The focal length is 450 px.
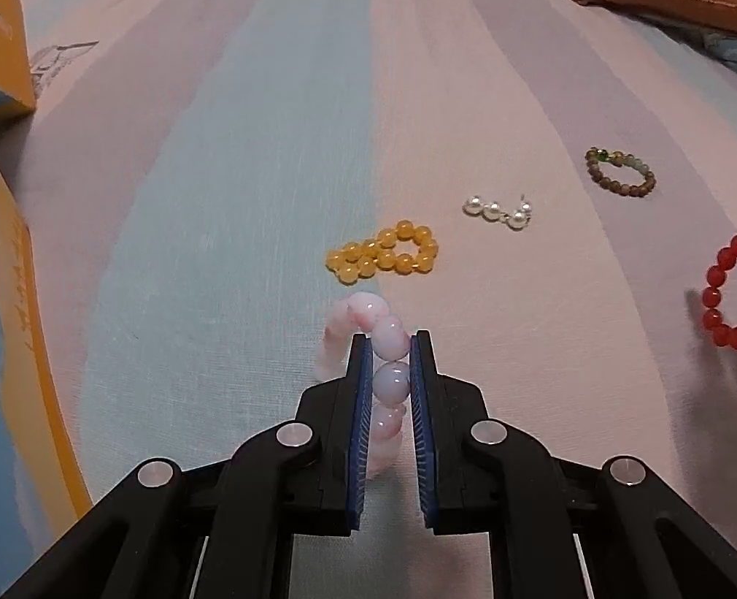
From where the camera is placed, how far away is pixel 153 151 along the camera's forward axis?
0.277 m

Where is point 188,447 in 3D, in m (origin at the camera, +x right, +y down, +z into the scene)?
(-0.077, 0.065, 0.175)

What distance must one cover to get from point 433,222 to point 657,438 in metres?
0.174

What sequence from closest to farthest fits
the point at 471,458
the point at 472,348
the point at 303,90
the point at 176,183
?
the point at 471,458 → the point at 472,348 → the point at 176,183 → the point at 303,90

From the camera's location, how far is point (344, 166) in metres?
0.276

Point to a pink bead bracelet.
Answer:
[381,329]

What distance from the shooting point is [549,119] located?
1.093 ft

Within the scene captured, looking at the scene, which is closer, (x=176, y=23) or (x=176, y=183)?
(x=176, y=183)

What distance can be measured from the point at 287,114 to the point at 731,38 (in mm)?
821

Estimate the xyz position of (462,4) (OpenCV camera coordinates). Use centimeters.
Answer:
(12.5, -39.1, 49.7)

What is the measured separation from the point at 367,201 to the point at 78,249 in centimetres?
17.8

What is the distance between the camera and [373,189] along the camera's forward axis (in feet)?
0.873

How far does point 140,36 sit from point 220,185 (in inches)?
12.44

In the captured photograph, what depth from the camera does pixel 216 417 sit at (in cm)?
18.3

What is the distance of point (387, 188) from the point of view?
0.268m

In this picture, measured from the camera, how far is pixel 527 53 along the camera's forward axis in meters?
0.419

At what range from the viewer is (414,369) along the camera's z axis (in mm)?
107

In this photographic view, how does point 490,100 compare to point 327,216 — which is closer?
point 327,216

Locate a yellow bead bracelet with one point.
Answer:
(384, 253)

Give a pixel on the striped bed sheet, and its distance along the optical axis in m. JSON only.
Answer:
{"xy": [261, 172], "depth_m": 0.269}
